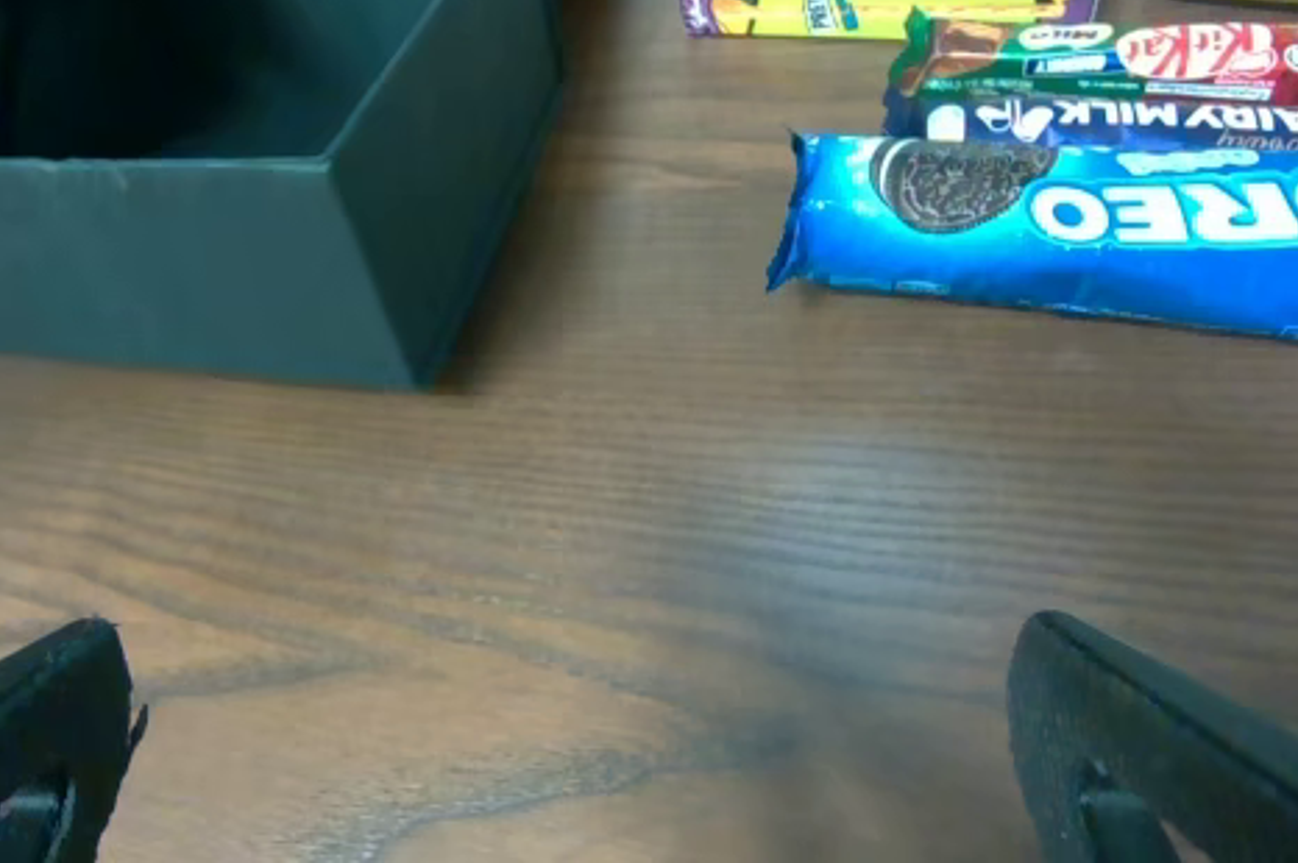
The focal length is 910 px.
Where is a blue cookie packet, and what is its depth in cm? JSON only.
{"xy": [1282, 246], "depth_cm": 21.2}
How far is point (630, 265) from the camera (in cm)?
29.9
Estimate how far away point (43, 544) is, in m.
0.281
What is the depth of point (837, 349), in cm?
26.0
